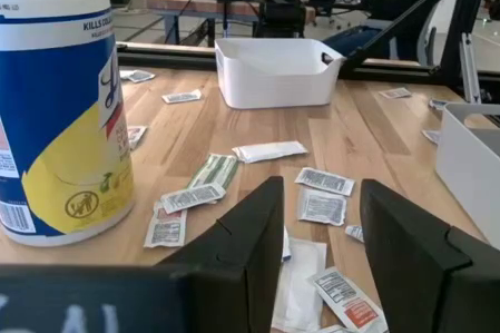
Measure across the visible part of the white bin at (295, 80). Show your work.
True span ≈ 19.0 cm
Opposite edges: (218, 73), (337, 73)
Apparent span = 337 − 218 = 119 px
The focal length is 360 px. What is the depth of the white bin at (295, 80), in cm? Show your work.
Distance = focal length × true span ÷ apparent span = 360 × 19.0 ÷ 119 = 57.5 cm
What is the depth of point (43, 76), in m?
0.232
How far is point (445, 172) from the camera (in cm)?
41.6
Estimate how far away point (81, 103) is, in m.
0.256
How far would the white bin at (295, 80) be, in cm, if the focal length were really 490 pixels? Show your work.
Distance = focal length × true span ÷ apparent span = 490 × 19.0 ÷ 119 = 78.2 cm
